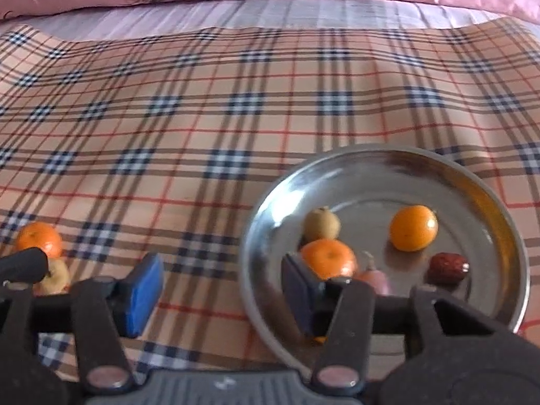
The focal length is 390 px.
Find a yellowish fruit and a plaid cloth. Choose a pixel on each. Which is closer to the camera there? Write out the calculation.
Yellowish fruit: at (321, 224), depth: about 27.8 cm
Plaid cloth: at (173, 128), depth: about 42.3 cm
Comparison: 27.8 < 42.3
Closer to the camera: yellowish fruit
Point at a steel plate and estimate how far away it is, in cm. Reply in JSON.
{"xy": [373, 190], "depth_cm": 31.0}
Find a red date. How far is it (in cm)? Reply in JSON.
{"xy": [447, 266], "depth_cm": 23.7}
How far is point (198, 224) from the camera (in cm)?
32.1
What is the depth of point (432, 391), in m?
0.05
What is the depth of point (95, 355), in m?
0.06
